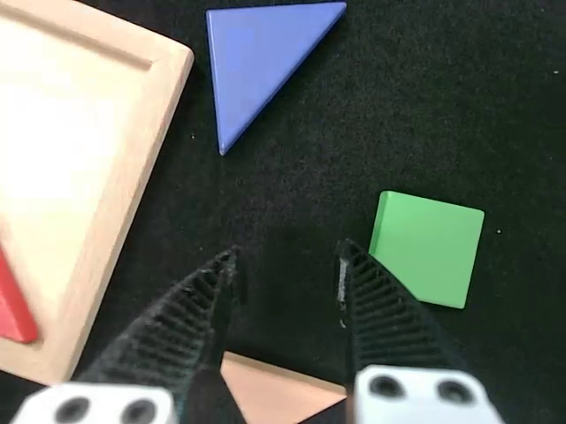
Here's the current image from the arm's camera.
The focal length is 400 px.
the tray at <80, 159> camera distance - 14.1 centimeters
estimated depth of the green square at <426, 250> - 13.9 centimeters
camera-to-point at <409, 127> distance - 14.7 centimeters
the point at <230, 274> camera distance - 11.4 centimeters
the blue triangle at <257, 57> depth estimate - 13.6 centimeters
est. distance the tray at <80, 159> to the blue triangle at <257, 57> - 7.1 centimeters
